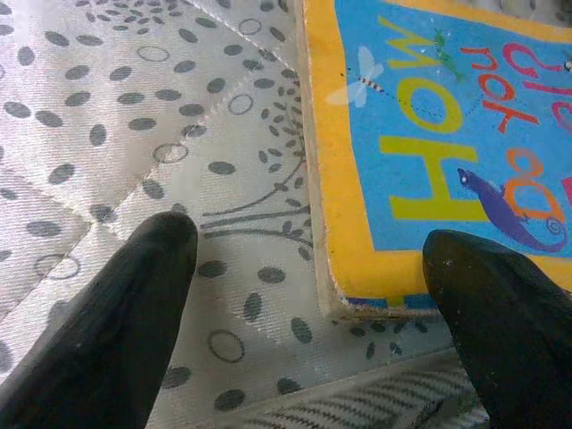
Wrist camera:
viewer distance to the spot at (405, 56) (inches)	6.1
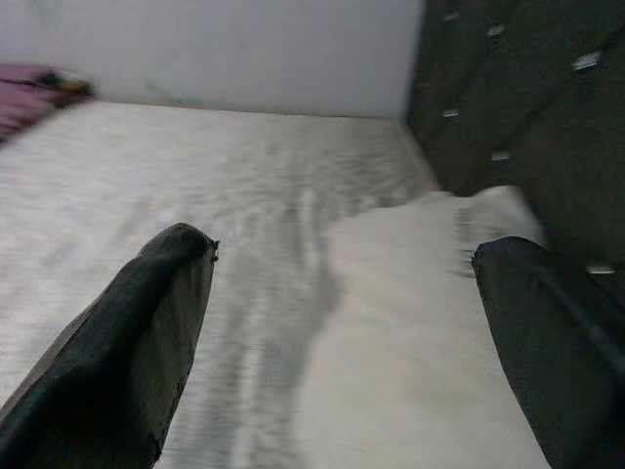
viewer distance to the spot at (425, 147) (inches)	42.5
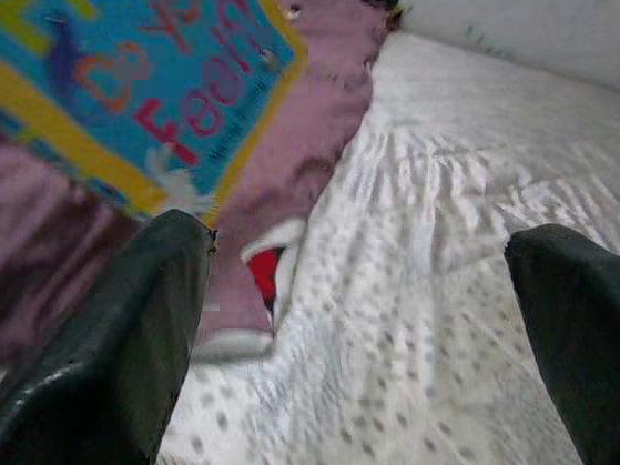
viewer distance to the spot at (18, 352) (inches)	10.3
